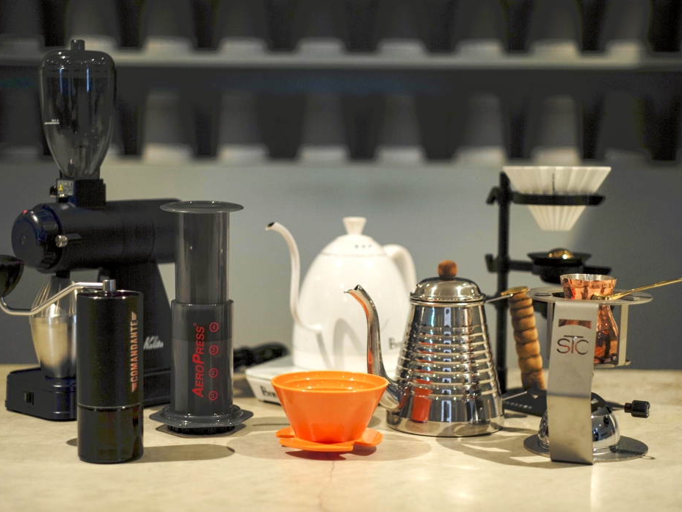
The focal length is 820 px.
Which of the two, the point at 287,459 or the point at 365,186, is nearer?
the point at 287,459

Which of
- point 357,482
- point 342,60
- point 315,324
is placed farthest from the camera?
point 342,60

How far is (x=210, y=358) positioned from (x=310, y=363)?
268 mm

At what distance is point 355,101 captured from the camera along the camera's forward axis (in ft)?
5.53

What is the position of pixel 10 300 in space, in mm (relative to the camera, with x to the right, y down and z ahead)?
(-686, 93, 1698)

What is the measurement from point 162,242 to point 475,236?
73 cm

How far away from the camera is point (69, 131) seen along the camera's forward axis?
4.04 ft

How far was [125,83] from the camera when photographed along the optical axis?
1682 mm

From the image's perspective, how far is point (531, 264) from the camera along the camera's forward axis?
50.2 inches

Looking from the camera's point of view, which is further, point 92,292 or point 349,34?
point 349,34

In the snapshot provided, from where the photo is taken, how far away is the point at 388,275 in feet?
4.25

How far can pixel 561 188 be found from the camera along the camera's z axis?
4.03 ft

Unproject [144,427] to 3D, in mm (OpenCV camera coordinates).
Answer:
(-276, 240, 1151)

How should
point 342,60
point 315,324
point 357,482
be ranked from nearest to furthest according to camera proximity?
point 357,482
point 315,324
point 342,60

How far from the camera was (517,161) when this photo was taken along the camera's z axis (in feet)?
5.46

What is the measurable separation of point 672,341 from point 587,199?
68cm

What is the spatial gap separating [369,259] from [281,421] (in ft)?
0.94

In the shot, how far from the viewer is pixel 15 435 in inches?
43.3

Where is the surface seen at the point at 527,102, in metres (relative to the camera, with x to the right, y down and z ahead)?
(0.38, -0.32, 1.69)

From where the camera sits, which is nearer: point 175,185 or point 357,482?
point 357,482

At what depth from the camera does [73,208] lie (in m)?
1.16

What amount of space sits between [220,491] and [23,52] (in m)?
1.05

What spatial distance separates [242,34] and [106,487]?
952 mm
